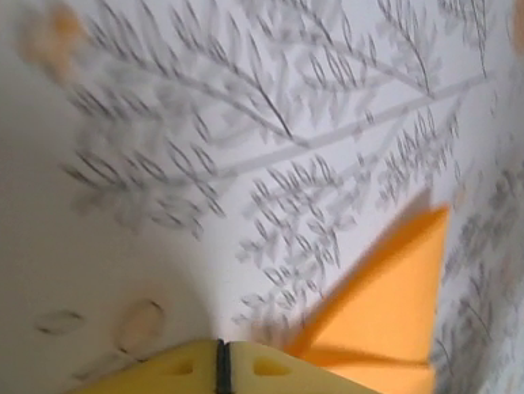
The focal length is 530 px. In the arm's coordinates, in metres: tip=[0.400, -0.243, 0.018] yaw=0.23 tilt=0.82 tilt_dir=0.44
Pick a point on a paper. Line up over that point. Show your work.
Paper: pixel (384, 287)
Going straight down, the gripper lands at: (212, 359)
Error right in the picture ≈ 0.064 m
Error up in the picture ≈ -0.012 m, ignoring height (the point only appears above the landing spot because of the viewpoint)
Picture right, in the arm's axes = (cos(yaw), sin(yaw)) = (cos(0.23), sin(0.23)) = (0.974, 0.228)
Picture up, in the arm's axes = (-sin(yaw), cos(yaw)) = (-0.228, 0.974)
Move = error right × picture right + error up × picture up = 0.064 × (0.974, 0.228) + (-0.012) × (-0.228, 0.974) = (0.065, 0.003) m
New position = tip + move = (0.400, -0.243) + (0.065, 0.003) = (0.465, -0.240) m
Length of the move = √(0.065² + 0.003²) = 0.065 m
Lined up before the move (within 0.02 m)? 0.065 ≥ 0.02, so no
